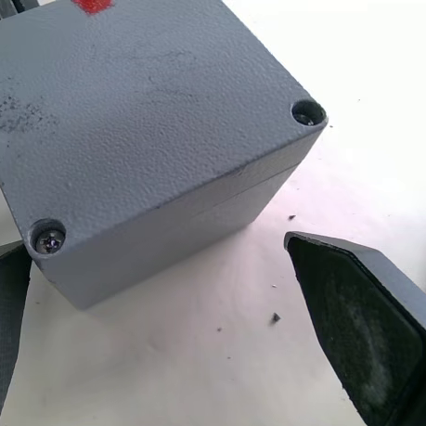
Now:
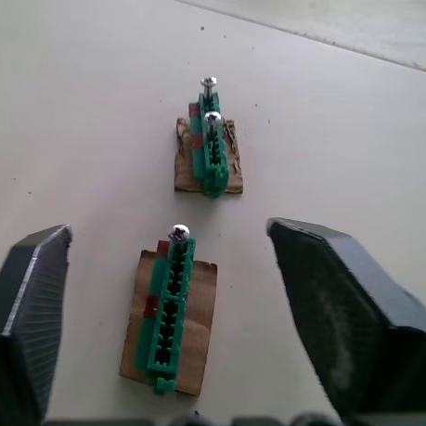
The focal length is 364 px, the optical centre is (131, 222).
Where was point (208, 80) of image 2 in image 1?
out of view
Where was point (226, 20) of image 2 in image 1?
out of view
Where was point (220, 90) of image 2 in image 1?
out of view
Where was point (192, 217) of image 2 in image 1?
out of view
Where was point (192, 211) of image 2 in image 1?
out of view
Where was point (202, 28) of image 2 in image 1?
out of view
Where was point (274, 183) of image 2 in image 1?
out of view
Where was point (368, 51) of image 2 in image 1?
out of view
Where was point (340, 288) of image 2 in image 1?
on the gripper
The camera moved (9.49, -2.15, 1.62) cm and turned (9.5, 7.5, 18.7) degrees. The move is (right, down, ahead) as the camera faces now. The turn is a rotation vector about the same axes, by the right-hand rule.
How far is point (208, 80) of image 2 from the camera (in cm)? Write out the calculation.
In image 1: out of view, so can't triangulate
Depth by eye ≈ 14.8 cm
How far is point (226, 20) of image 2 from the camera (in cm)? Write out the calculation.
In image 1: out of view, so can't triangulate
Depth by eye ≈ 20.3 cm
